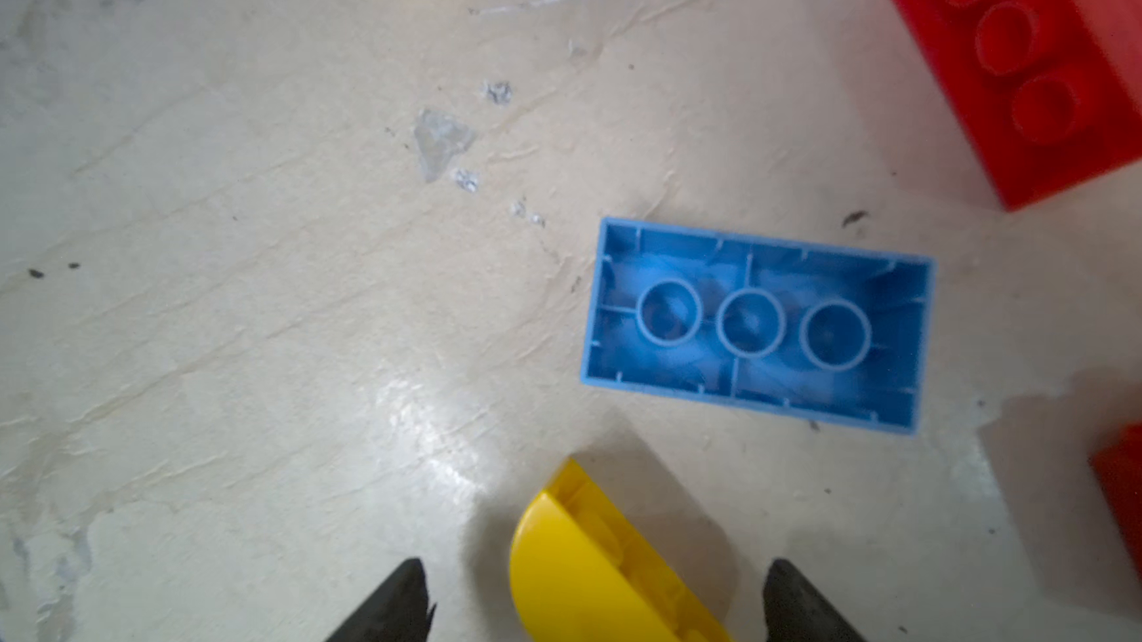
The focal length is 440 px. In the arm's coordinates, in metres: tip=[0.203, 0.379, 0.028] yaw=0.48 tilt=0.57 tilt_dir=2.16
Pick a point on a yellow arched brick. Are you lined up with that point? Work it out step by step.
Yellow arched brick: pixel (621, 625)
Going straight down, the gripper lands at: (598, 600)
Offset right in the image: about 0.005 m
Offset up in the image: about 0.002 m
Image right, in the arm's axes = (cos(yaw), sin(yaw)) = (cos(0.48), sin(0.48)) = (0.887, 0.462)
Image up, in the arm's axes = (-sin(yaw), cos(yaw)) = (-0.462, 0.887)
Move = offset right * image right + offset up * image up = 0.005 * (0.887, 0.462) + 0.002 * (-0.462, 0.887) = (0.004, 0.004) m
Goal = tip + move = (0.203, 0.379) + (0.004, 0.004) = (0.207, 0.383) m
Length of the move = sqrt(0.004^2 + 0.004^2) = 0.006 m
Lined up (within 0.02 m)? 0.006 < 0.02, so yes
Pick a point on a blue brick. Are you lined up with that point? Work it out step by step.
Blue brick: pixel (758, 324)
Going straight down, the gripper lands at: (598, 600)
Offset right in the image: about 0.034 m
Offset up in the image: about 0.055 m
Image right, in the arm's axes = (cos(yaw), sin(yaw)) = (cos(0.48), sin(0.48)) = (0.887, 0.462)
Image up, in the arm's axes = (-sin(yaw), cos(yaw)) = (-0.462, 0.887)
Move = offset right * image right + offset up * image up = 0.034 * (0.887, 0.462) + 0.055 * (-0.462, 0.887) = (0.005, 0.064) m
Goal = tip + move = (0.203, 0.379) + (0.005, 0.064) = (0.208, 0.443) m
Length of the move = sqrt(0.005^2 + 0.064^2) = 0.064 m
Lined up (within 0.02 m)? 0.064 >= 0.02, so no
